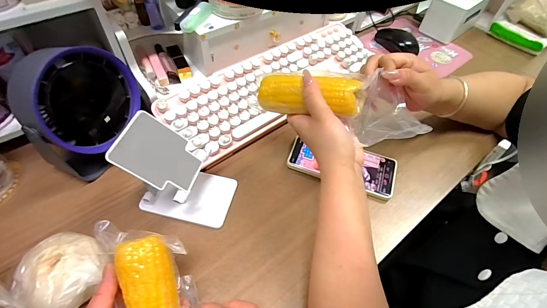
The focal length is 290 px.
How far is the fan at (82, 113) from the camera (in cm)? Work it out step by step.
Edges: (84, 45), (84, 181)
Real span ≈ 19.4 cm
Apparent span = 181 - 45 = 136 px
Depth = focal length * real span / apparent span = 290 * 19.4 / 136 = 41.4 cm
